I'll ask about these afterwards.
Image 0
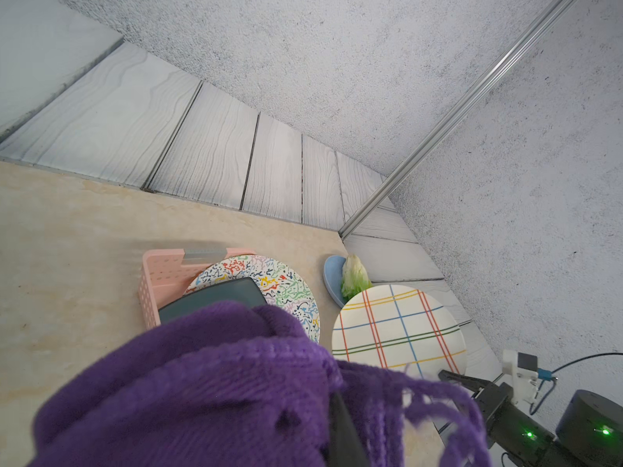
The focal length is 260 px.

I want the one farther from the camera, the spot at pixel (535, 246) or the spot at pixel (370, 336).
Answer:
the spot at pixel (535, 246)
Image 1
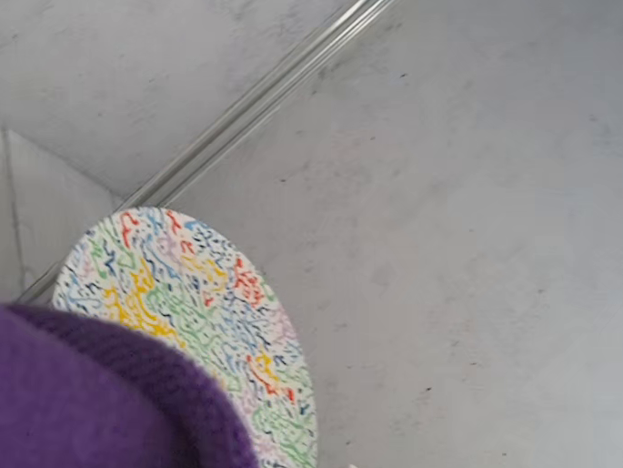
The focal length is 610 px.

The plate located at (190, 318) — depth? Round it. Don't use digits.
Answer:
seventeen inches
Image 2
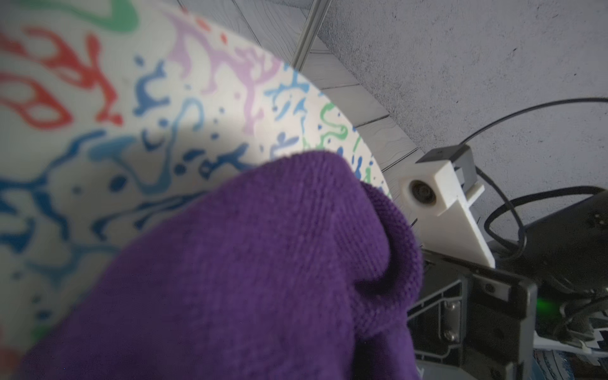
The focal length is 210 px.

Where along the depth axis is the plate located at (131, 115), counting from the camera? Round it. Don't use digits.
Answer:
two inches
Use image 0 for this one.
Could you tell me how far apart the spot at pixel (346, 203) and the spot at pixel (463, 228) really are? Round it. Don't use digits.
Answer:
fourteen inches
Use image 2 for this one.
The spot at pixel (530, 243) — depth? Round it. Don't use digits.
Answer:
seven inches
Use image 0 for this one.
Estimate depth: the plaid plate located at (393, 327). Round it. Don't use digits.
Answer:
eighteen inches
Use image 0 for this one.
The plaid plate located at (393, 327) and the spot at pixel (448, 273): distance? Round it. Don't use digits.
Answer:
sixteen inches
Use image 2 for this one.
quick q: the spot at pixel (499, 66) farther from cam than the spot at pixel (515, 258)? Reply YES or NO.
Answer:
YES
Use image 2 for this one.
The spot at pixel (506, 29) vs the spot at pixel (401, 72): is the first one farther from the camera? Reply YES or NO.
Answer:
NO
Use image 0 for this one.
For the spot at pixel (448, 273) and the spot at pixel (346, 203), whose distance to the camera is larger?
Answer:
the spot at pixel (346, 203)
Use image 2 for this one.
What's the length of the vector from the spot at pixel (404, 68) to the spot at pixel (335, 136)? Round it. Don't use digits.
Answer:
twenty-four inches
